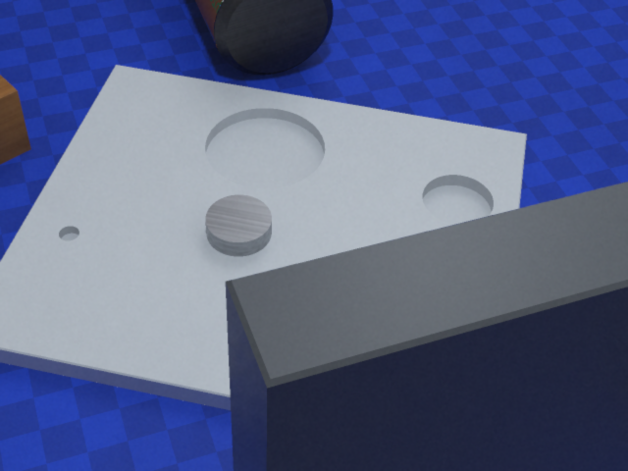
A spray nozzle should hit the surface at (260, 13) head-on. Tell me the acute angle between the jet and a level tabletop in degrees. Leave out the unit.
0

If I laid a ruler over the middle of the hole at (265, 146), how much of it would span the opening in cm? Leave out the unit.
4.8

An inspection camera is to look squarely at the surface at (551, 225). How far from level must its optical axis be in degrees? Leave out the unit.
90

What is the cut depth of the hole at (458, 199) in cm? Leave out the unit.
0.6

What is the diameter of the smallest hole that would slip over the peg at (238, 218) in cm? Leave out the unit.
2.4

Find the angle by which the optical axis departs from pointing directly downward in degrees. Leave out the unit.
43

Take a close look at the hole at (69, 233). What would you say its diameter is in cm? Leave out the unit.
0.7

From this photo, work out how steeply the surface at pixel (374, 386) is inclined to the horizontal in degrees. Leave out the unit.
90

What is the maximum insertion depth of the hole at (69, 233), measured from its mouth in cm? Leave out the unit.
0.4

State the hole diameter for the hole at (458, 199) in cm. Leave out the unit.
2.7

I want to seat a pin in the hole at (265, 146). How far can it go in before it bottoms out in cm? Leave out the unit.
0.5

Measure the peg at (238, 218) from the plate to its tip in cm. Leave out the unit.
0.7

